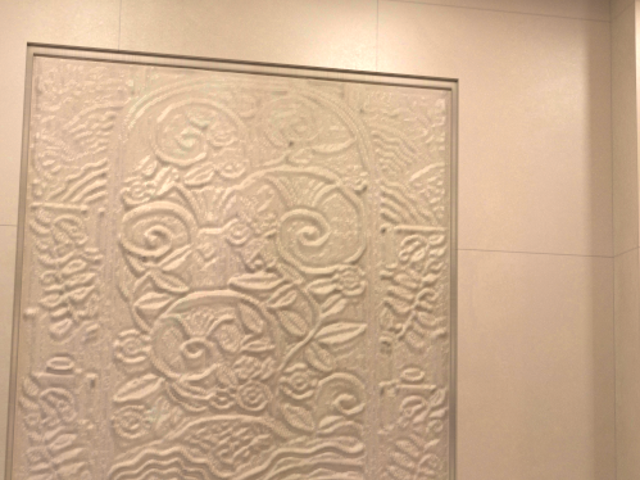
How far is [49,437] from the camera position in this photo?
2660 millimetres

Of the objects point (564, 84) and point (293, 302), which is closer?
point (293, 302)

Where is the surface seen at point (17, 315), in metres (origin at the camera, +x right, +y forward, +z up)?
(-0.70, 2.69, -0.18)

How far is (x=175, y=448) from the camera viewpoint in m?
2.70

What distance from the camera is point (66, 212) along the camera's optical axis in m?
2.76

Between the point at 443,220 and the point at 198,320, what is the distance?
0.67 metres

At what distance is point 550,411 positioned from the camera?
2.84 m

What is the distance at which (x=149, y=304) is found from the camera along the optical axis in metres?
2.76

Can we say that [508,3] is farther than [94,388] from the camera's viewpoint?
Yes

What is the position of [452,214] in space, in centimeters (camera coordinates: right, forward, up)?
(34, 291, 6)

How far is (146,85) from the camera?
285cm

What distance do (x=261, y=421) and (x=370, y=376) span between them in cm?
29

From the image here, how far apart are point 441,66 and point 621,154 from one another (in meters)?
0.52

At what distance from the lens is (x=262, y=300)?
9.20 ft

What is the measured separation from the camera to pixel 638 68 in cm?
288

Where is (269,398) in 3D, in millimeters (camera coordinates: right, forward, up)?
(-122, 2760, -386)

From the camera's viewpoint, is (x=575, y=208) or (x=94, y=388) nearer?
(x=94, y=388)

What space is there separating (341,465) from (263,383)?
0.28m

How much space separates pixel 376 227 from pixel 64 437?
91 cm

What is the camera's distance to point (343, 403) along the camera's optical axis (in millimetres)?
2784

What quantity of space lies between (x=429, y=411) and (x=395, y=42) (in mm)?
944
